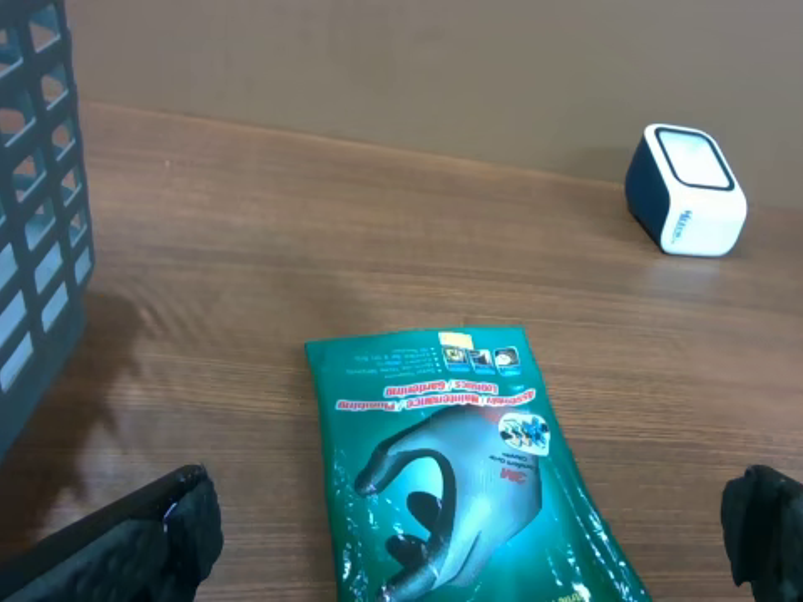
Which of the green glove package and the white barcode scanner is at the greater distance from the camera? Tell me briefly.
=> The more distant is the white barcode scanner.
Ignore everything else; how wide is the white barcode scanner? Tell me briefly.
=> It measures about 4.5 in.
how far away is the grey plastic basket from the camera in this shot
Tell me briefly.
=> Roughly 8.5 in.
